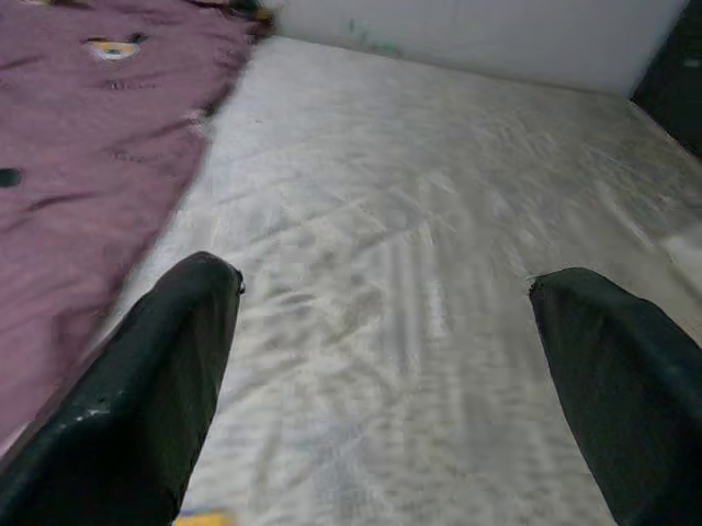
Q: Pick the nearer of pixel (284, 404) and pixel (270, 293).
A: pixel (284, 404)
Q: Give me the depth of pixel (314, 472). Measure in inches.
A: 16.0
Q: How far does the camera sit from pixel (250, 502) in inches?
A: 14.9
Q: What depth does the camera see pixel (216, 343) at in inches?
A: 3.4
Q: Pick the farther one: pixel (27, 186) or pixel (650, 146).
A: pixel (650, 146)
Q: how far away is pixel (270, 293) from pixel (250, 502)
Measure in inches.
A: 9.4
